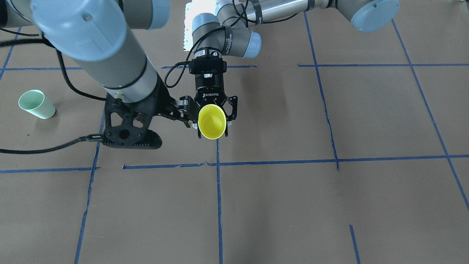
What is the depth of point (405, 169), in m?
0.85
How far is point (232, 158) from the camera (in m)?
0.84
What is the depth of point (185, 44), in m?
1.02
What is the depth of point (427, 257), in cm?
74.9
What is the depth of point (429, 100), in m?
0.97
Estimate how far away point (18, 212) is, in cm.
74.9
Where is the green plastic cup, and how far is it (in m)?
(34, 101), 0.853 m
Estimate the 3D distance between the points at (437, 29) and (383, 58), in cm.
33.8
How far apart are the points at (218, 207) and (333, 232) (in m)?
0.36
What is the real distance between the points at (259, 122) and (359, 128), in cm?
36.5
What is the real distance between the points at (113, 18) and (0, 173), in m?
0.85
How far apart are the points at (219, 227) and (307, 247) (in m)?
0.27
